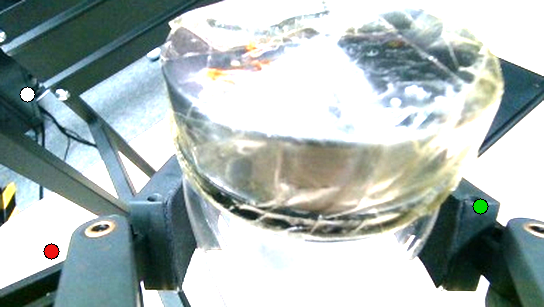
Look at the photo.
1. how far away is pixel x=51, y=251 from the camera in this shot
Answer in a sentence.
Pixel x=51, y=251 is at a depth of 393 mm.
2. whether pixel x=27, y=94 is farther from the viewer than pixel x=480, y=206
Yes.
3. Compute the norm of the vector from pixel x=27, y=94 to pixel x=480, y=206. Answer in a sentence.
The segment joining pixel x=27, y=94 and pixel x=480, y=206 has a length of 1963 mm.
